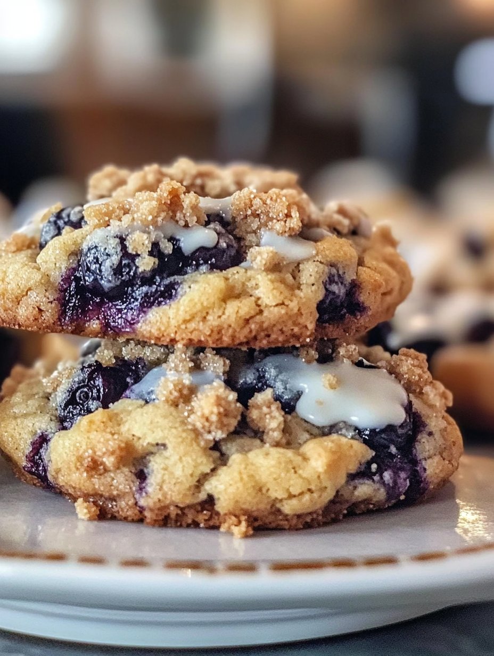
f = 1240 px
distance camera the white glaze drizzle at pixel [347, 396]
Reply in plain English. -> Around 204 mm.
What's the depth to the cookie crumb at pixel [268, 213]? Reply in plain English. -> The depth is 205 mm.
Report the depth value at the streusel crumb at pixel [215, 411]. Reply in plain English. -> The camera is 196 mm from the streusel crumb at pixel [215, 411].
